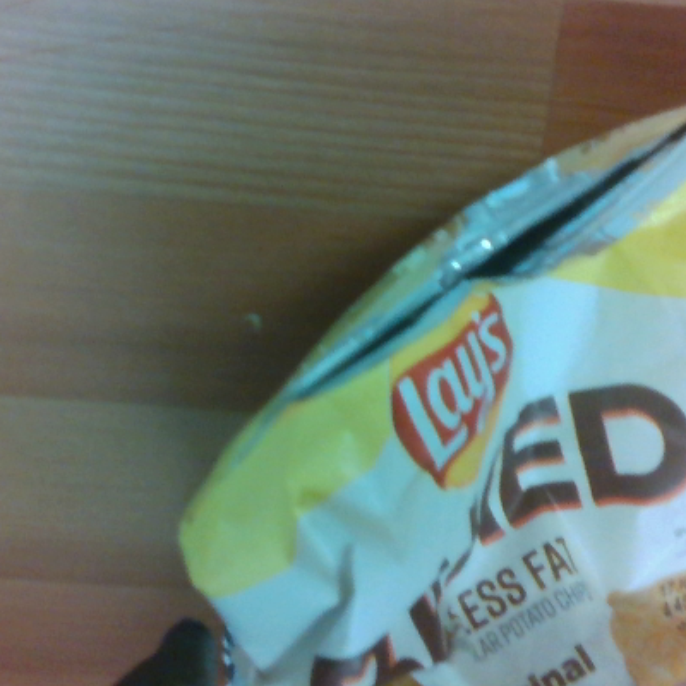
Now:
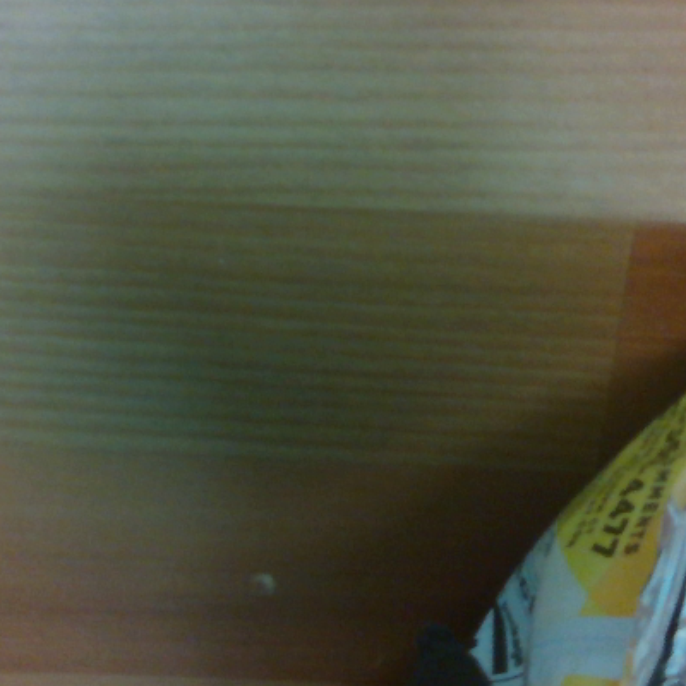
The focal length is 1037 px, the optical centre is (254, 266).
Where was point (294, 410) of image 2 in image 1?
[280, 161]
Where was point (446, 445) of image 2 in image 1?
[407, 196]
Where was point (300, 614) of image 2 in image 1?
[281, 350]
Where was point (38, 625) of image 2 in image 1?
[58, 353]
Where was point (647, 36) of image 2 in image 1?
out of view
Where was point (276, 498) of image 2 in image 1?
[264, 241]
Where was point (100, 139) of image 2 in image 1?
out of view
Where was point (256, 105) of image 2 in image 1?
out of view
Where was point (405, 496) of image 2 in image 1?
[372, 243]
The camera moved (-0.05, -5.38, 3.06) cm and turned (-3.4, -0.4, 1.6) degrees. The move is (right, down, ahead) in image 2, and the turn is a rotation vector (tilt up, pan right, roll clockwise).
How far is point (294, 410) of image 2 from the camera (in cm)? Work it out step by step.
Same point in image 1: (280, 161)
Lens distortion: small
With the camera's turn undone = (280, 161) rotated by (3.4, 0.4, -1.6) degrees = (284, 98)
Shift in y = 98 − 410 = -312 px
Pixels from centre = 98 − 266 = -168 px
Depth = (focal length × move down − pixels from centre × move ahead) / shift = (1037 × (-5.38) − (-168) × 3.06) / (-312) = (-5579.06 − (-514.08)) / (-312) = -5064.98 / (-312) = 16.2 cm
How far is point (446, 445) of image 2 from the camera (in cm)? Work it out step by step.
Same point in image 1: (407, 196)
Lens distortion: small
With the camera's turn undone = (407, 196) rotated by (3.4, 0.4, -1.6) degrees = (412, 129)
Shift in y = 129 − 445 = -316 px
Pixels from centre = 129 − 266 = -137 px
Depth = (focal length × move down − pixels from centre × move ahead) / shift = (1037 × (-5.38) − (-137) × 3.06) / (-316) = (-5579.06 − (-419.22)) / (-316) = -5159.84 / (-316) = 16.3 cm
